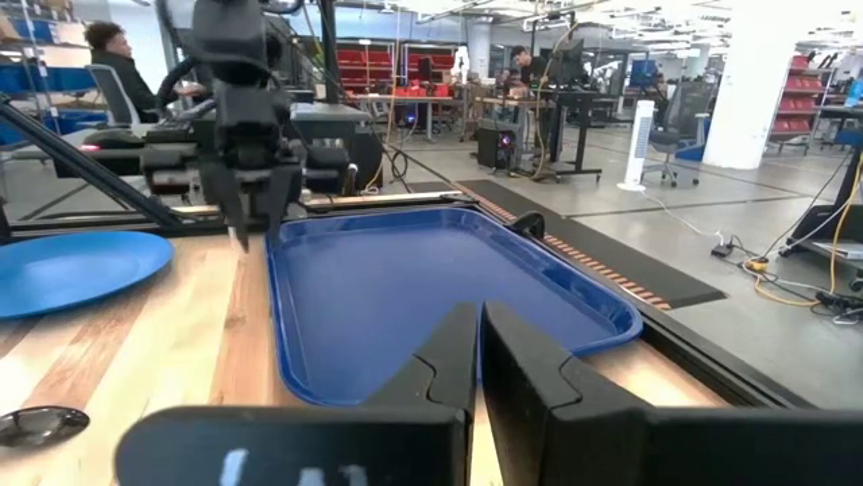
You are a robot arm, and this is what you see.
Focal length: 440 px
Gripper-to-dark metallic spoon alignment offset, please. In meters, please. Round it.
0.29 m to the left / 0.17 m down
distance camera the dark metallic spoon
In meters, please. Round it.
0.31 m
